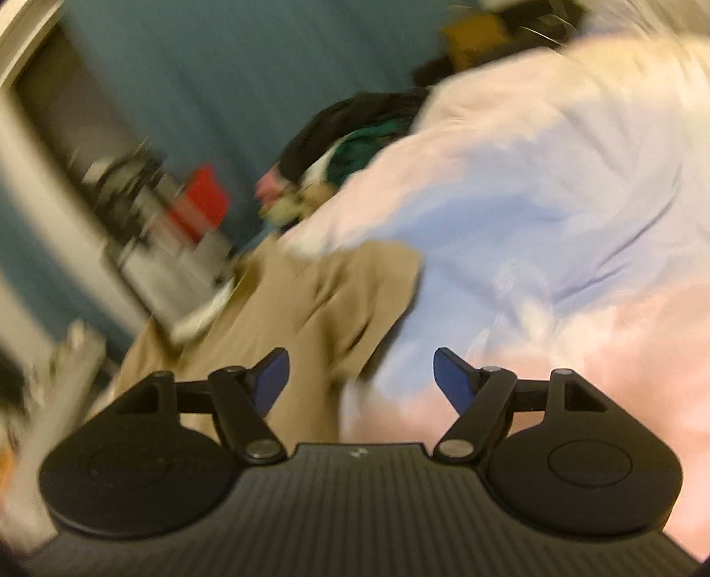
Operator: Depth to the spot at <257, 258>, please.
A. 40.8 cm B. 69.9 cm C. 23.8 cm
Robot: A
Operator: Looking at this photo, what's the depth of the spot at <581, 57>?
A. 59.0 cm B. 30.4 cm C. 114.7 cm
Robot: B
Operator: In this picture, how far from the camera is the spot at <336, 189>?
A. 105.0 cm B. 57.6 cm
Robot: A
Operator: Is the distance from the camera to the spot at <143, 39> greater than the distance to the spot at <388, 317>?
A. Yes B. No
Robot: A
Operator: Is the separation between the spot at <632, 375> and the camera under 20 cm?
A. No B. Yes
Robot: B
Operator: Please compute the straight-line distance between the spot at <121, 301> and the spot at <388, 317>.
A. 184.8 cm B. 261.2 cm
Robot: A
